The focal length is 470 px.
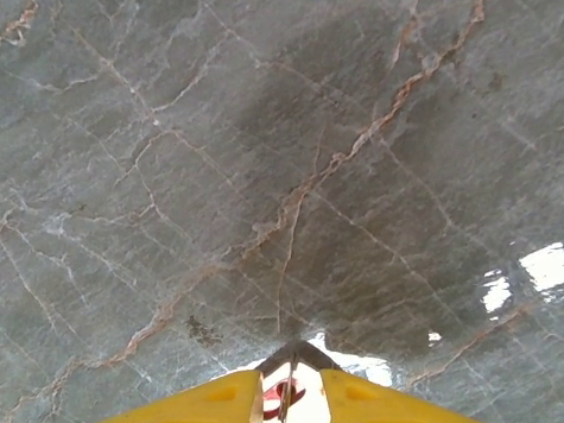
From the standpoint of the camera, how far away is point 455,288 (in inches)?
3.73

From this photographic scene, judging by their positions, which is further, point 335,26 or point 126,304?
point 126,304

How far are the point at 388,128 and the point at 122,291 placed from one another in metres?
0.069

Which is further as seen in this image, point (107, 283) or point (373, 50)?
point (107, 283)

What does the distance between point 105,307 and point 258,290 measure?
0.038 m

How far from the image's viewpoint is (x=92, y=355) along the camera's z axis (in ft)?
0.375

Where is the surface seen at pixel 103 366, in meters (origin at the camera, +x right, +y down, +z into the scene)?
(-0.044, 0.038, 0.115)

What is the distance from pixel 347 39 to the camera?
0.085m

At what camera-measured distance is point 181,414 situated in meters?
0.072

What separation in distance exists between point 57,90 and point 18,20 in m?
0.015

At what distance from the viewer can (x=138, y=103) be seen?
9.5 centimetres

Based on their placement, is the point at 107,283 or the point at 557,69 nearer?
the point at 557,69

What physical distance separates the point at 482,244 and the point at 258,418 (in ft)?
0.180

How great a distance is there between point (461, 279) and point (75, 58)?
0.090m

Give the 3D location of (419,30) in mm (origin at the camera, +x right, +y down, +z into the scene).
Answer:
(25, -32, 83)

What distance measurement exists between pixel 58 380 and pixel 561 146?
12.6cm

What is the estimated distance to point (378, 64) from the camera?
85mm

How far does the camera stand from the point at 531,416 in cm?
10.0

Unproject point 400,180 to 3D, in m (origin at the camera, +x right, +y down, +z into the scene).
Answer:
(0.023, -0.006, 0.090)

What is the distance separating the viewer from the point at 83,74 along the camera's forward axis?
95 mm

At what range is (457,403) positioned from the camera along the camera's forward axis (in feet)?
0.334
